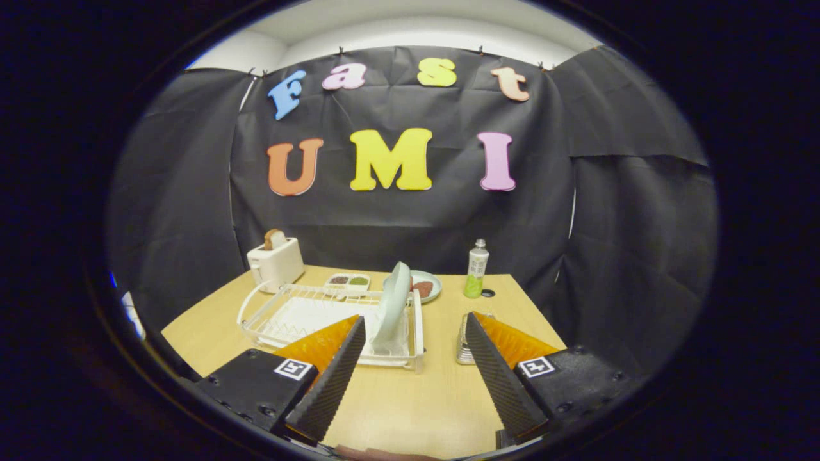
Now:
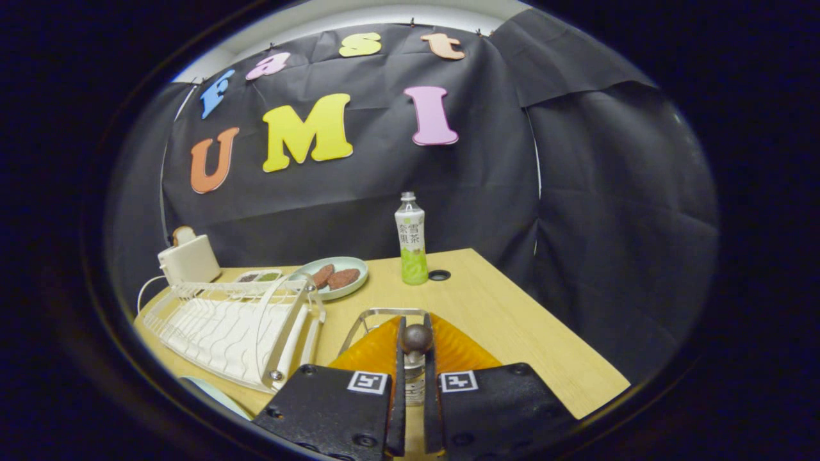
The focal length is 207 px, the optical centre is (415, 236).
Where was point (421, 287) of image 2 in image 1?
[476, 300]
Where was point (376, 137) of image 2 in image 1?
[451, 176]
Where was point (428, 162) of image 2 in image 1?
[489, 203]
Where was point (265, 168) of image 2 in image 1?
[352, 186]
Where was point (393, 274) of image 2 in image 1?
[456, 289]
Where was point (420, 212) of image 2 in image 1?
[487, 254]
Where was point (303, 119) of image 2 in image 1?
[390, 148]
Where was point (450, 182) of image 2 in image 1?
[502, 221]
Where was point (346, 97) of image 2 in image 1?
[428, 134]
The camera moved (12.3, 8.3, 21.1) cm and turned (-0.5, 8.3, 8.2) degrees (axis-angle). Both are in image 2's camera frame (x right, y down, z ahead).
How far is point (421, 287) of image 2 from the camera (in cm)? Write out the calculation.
In image 1: (476, 300)
Lens distortion: too large to triangulate
Depth by eye ≈ 42.6 cm
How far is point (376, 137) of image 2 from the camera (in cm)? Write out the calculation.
In image 1: (451, 176)
Lens distortion: too large to triangulate
Depth by eye ≈ 60.5 cm
